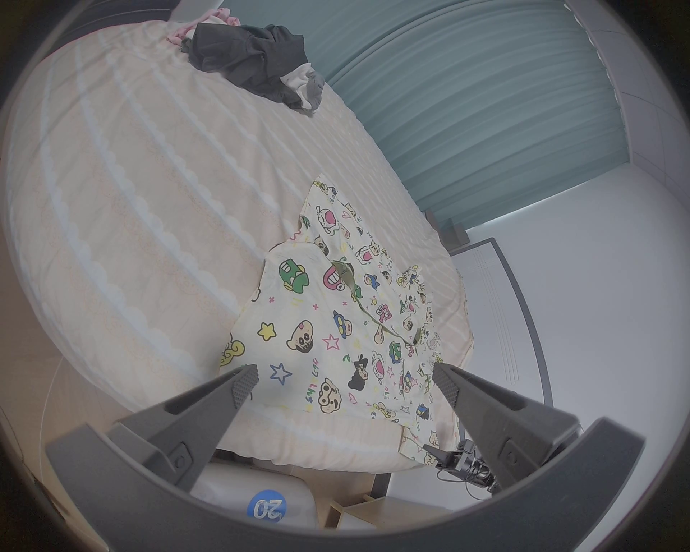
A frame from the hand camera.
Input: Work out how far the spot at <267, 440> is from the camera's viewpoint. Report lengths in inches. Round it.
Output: 6
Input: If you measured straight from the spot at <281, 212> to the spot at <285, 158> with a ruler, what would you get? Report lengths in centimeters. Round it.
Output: 15
